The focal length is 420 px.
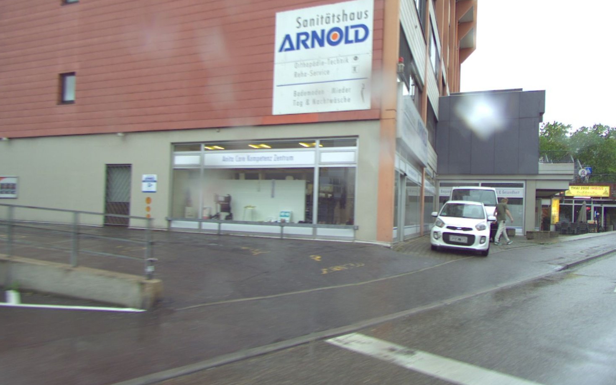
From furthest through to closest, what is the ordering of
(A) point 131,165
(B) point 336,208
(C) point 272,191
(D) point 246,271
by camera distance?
(B) point 336,208, (A) point 131,165, (C) point 272,191, (D) point 246,271

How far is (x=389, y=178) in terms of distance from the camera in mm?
11265

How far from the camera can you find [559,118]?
70392 millimetres

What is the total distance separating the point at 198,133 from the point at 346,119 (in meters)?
5.04

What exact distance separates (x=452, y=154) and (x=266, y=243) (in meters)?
17.3

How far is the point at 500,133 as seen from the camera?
77.5 ft

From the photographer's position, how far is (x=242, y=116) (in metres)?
13.0

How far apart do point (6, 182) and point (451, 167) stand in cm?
2212

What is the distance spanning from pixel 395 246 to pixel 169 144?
814 centimetres

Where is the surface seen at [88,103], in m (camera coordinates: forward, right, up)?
(15.44, -8.05, 3.16)

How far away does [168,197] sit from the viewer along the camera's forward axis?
45.9 ft

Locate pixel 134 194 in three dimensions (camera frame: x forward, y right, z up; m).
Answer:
(14.54, -6.03, -0.06)

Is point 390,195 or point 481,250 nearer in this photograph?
point 390,195

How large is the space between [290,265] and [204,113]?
7006mm

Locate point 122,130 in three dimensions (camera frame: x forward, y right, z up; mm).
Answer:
(14819, -6552, 2095)

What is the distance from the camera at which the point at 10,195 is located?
55.7ft

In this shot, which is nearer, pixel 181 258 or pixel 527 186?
pixel 181 258

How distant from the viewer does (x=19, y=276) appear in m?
6.83

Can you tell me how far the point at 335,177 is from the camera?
64.4ft

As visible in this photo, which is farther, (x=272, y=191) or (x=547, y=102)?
(x=547, y=102)

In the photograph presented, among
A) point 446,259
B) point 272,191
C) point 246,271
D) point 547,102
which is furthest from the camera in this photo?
point 547,102

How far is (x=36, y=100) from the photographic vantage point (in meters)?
16.5

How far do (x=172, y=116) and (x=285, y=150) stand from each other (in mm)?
4299
